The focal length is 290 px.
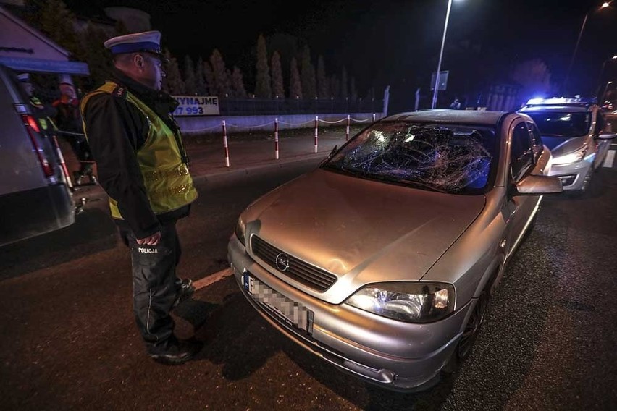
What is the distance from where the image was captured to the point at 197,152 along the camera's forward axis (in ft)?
30.7

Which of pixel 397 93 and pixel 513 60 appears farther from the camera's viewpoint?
pixel 513 60

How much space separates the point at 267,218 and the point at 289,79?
2022 centimetres

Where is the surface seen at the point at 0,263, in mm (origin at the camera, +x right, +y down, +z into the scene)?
(-3407, 645, 3211)

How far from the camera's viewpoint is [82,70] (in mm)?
8609

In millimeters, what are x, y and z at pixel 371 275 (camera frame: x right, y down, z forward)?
(329, 367, 1525)

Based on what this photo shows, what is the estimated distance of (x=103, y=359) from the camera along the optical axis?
2025mm

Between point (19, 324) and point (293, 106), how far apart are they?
16838mm

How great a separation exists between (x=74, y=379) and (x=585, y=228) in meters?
5.90

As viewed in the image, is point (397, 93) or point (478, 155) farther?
point (397, 93)

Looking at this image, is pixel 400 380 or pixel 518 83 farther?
pixel 518 83

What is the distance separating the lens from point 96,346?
2129mm

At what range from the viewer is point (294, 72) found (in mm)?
18797

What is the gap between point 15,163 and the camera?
293 cm

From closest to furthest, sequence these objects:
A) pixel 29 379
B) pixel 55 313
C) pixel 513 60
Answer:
pixel 29 379
pixel 55 313
pixel 513 60

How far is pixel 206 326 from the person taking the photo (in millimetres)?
2338

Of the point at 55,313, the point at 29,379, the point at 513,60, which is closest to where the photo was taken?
the point at 29,379

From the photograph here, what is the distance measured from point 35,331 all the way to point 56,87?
14.4 meters

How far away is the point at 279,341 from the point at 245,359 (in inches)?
10.9

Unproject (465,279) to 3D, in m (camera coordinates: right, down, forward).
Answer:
(0.86, 0.41, 1.59)

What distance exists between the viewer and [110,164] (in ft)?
4.79

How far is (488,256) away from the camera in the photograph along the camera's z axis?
1805 mm

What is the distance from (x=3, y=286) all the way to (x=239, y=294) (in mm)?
2325
